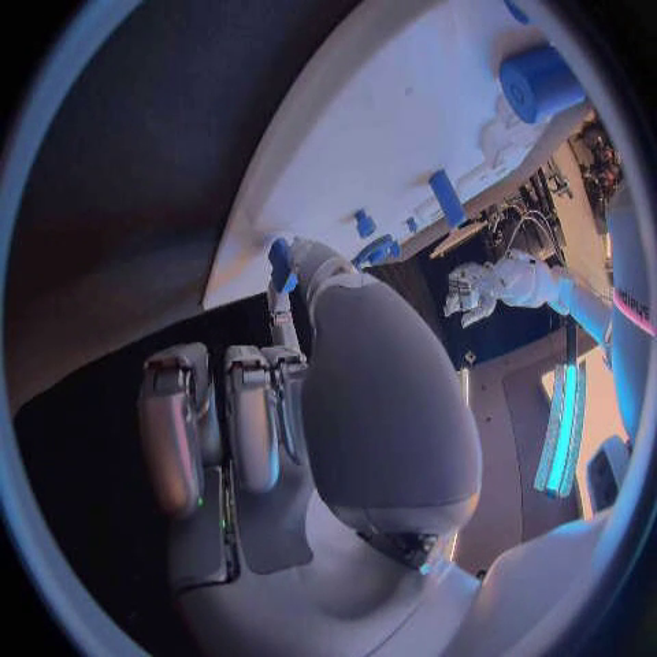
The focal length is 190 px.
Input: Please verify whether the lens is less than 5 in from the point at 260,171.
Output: Yep.
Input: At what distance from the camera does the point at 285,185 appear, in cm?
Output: The estimated depth of the point at 285,185 from the camera is 6.8 cm.
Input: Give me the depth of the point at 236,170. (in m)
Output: The z-distance from the camera to the point at 236,170 is 0.065 m.
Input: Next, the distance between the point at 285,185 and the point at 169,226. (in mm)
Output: The real-world distance between the point at 285,185 and the point at 169,226 is approximately 60 mm.
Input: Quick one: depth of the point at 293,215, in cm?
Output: Measured from the camera, the point at 293,215 is 9.1 cm away.
